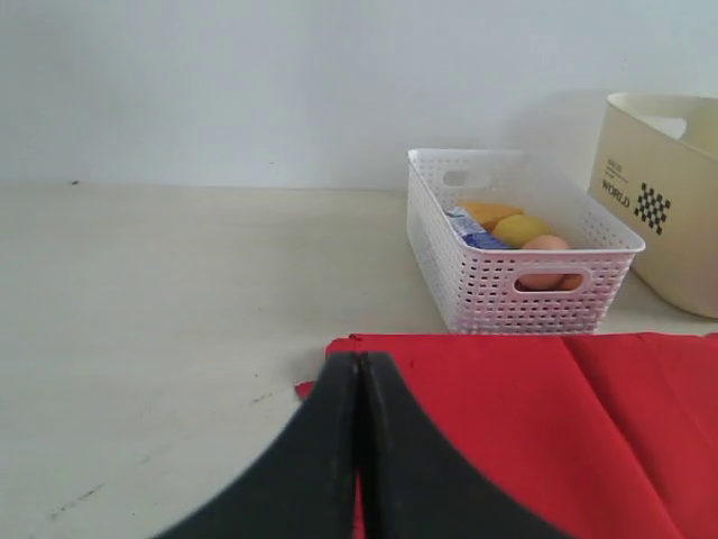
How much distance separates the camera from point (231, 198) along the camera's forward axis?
0.650 meters

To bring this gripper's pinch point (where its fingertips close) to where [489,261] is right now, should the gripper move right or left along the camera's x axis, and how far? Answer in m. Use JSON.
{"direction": "right", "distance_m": 0.095}

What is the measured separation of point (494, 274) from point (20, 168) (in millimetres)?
556

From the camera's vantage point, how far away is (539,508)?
1.021 feet

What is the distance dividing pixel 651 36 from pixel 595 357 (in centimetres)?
40.9

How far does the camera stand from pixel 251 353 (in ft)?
1.360

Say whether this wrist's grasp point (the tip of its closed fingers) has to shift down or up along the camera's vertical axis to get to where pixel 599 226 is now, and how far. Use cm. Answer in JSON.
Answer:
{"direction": "up", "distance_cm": 4.7}

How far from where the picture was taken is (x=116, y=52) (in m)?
0.590

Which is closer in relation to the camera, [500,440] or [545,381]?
[500,440]

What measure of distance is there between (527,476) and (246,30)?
1.629 ft

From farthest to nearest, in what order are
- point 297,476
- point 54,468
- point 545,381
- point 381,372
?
1. point 545,381
2. point 54,468
3. point 381,372
4. point 297,476

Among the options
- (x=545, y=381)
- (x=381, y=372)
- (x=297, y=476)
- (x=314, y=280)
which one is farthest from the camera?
(x=314, y=280)

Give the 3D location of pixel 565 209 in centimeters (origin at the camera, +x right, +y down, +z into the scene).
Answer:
(19.7, -3.3, 52.2)

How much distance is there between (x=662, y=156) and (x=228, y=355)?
407 millimetres

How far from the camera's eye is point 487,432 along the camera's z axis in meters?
0.355

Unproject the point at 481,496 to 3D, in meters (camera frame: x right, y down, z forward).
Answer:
(0.015, 0.030, 0.067)

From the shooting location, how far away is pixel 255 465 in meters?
0.074

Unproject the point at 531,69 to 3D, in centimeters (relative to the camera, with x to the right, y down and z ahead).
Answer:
(19.9, -20.0, 63.3)

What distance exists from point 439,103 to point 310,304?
308 millimetres

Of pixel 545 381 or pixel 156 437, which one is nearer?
pixel 156 437

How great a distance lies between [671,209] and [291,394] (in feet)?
1.185

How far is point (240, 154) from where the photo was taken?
0.658 m

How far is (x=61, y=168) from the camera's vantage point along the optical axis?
65.0 cm

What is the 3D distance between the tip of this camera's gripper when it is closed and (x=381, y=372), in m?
0.018

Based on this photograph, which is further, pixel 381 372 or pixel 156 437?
pixel 156 437

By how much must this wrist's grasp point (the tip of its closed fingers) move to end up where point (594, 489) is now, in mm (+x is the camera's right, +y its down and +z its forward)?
(136, 109, 203)

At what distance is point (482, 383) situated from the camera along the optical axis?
15.27 inches
